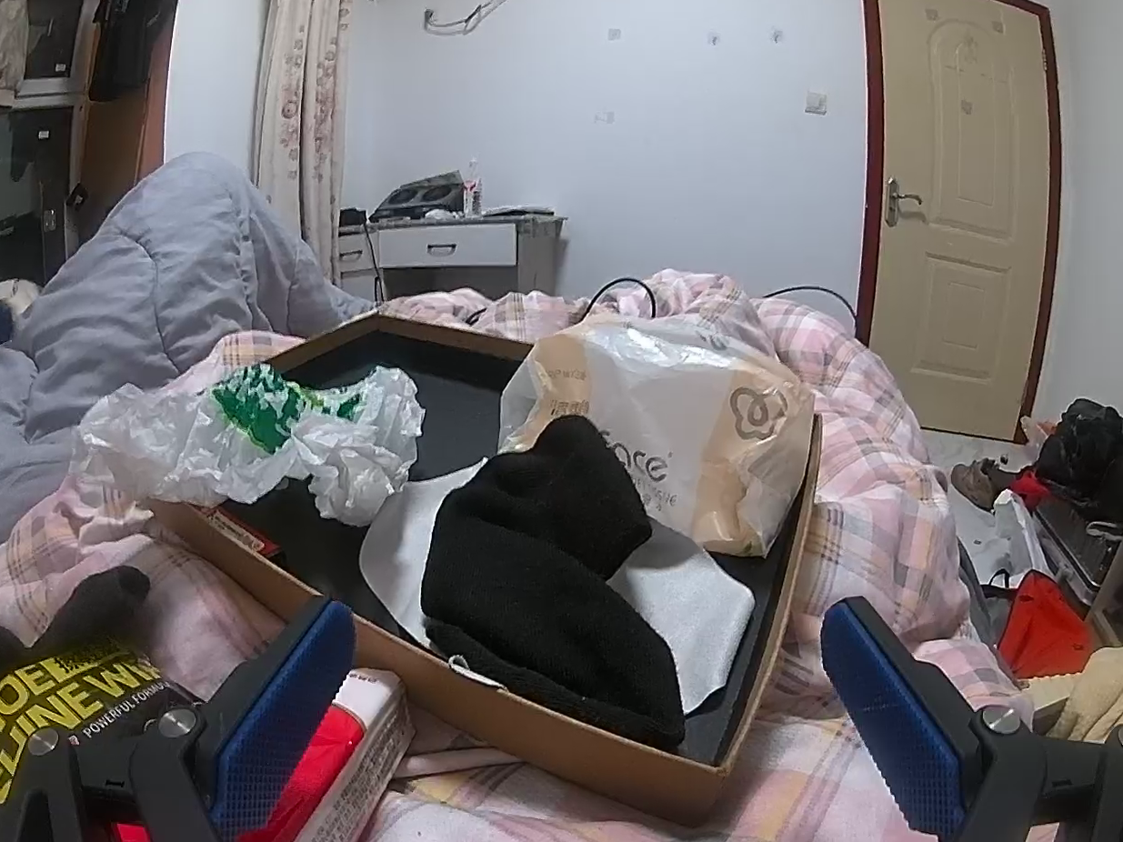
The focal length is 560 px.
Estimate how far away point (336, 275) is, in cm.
202.5
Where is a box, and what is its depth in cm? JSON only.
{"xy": [462, 371], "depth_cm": 35.8}
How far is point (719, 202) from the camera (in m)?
2.017
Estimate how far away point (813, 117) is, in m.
1.778
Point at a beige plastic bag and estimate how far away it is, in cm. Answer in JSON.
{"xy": [705, 420], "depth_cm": 22.8}
